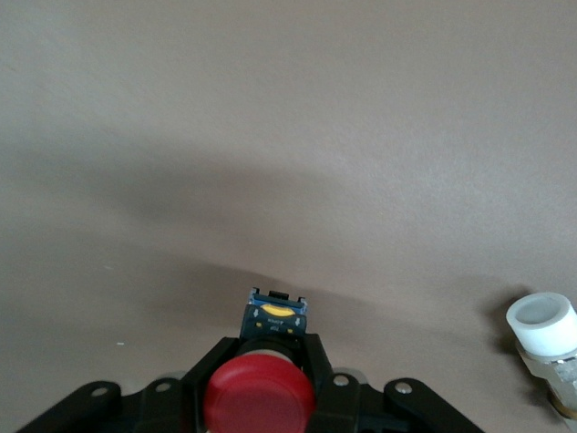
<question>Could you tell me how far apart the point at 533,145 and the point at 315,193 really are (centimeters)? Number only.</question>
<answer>13.4</answer>
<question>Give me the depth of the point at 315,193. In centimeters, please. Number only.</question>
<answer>21.5</answer>
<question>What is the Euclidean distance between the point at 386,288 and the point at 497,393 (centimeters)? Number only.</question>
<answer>10.5</answer>
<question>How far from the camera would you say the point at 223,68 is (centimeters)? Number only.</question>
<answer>20.7</answer>
